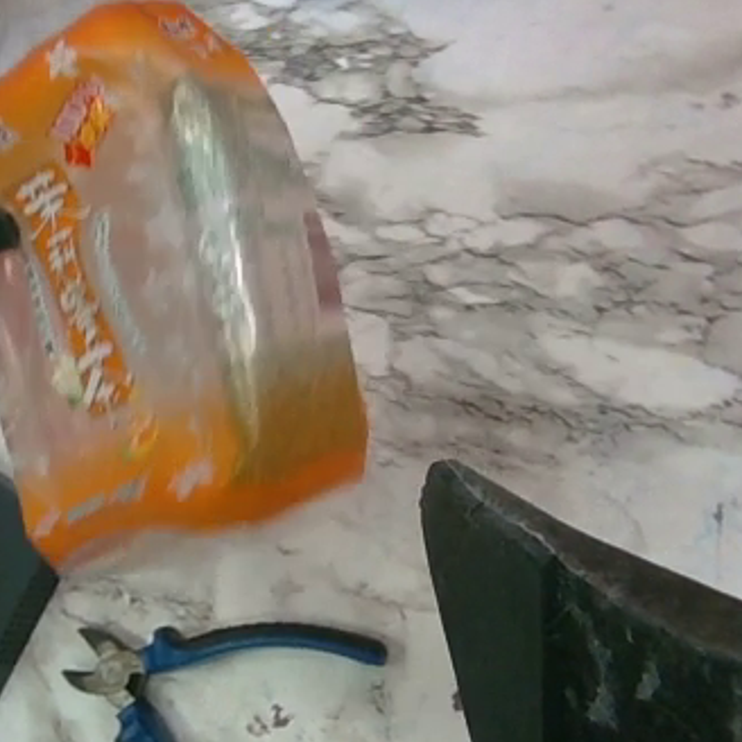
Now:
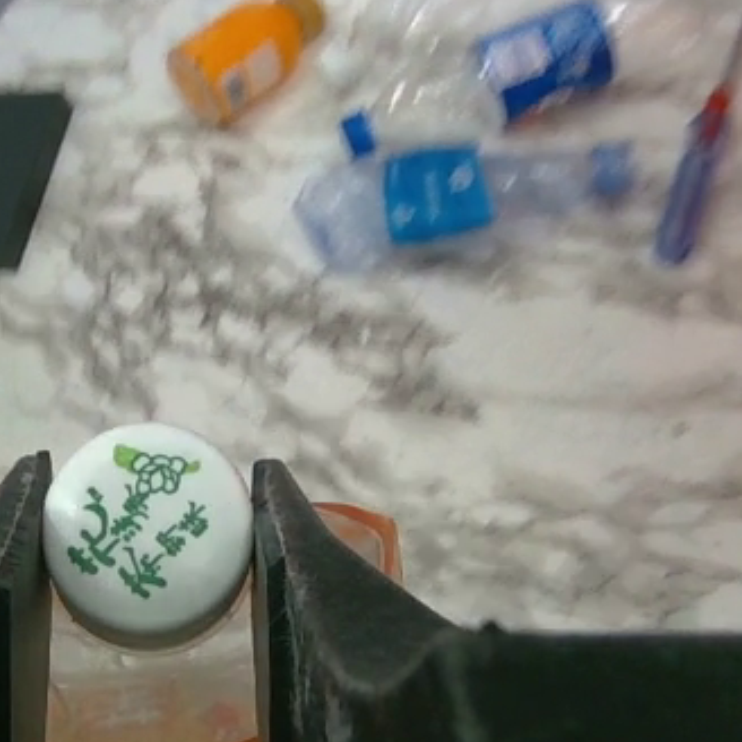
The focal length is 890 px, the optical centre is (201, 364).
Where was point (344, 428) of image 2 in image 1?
[321, 170]
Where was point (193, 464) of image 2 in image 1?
moved
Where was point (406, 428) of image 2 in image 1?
[390, 157]
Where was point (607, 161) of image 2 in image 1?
out of view
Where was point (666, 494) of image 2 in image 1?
[710, 180]
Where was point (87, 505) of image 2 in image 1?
moved
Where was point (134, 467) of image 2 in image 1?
moved
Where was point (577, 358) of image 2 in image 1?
[597, 41]
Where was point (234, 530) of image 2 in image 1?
moved
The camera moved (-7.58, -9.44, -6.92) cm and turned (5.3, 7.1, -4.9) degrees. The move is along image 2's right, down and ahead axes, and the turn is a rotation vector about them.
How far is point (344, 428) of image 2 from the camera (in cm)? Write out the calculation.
Match in image 1: (321, 170)
Lens distortion: small
With the camera's turn undone = (321, 170) rotated by (-5.3, -7.1, 4.9) degrees = (221, 262)
Parallax in y = 262 - 428 = -166 px
Pixels from centre = 262 - 364 = -102 px
Depth = (focal length · move down - pixels from centre · move ahead) / parallax = (890 · (-9.44) - (-102) · (-6.92)) / (-166) = (-8401.6 - 705.84) / (-166) = -9107.44 / (-166) = 54.9 cm
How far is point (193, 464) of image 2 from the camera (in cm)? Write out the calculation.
Match in image 1: it moved, so can't triangulate
Estimated depth ≈ 12.4 cm
